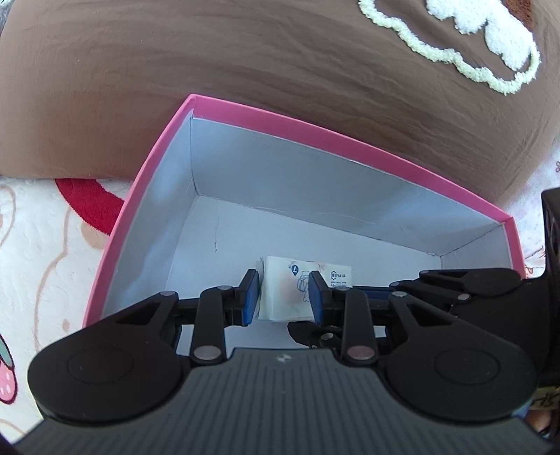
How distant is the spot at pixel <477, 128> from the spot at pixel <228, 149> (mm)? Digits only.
180
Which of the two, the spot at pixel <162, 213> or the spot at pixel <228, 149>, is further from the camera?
spot at pixel <228, 149>
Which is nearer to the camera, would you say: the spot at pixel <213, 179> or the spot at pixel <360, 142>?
spot at pixel <360, 142>
